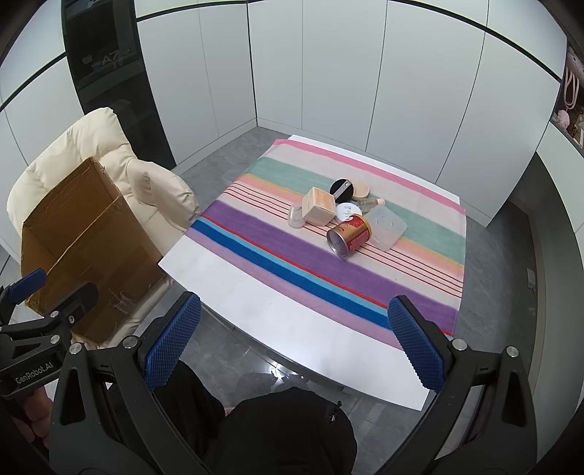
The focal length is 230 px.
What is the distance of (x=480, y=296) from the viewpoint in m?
0.758

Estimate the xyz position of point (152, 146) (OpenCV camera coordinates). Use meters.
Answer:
(-0.788, -0.473, 1.021)

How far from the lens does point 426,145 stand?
0.985m

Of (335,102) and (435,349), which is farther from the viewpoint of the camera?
(335,102)

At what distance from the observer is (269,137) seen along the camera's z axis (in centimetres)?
152.6

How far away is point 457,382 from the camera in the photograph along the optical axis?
4.3 cm

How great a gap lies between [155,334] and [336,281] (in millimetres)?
331

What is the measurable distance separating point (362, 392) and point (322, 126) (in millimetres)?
1401

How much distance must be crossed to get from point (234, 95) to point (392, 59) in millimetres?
1036

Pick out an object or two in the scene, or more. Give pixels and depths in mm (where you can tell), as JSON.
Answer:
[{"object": "round white tin", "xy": [348, 211]}, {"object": "black round disc", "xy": [341, 189], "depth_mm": 476}, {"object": "clear square plastic lid", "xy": [384, 227]}, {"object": "pale wooden cube-shaped box", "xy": [319, 206], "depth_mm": 401}, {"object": "striped cloth", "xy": [419, 285], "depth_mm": 357}, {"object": "white square table", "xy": [277, 329], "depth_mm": 323}]

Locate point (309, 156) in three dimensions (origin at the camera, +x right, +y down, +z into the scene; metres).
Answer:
(0.046, -0.200, 0.590)

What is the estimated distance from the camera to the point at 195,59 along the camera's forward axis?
0.909 metres

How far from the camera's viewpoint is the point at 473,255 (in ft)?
2.943

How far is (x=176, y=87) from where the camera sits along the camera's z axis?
0.933 metres

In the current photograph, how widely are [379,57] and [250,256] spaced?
109.9cm

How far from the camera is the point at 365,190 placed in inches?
19.17

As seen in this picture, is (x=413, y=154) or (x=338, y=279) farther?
(x=413, y=154)

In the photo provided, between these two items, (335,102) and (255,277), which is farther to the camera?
(335,102)
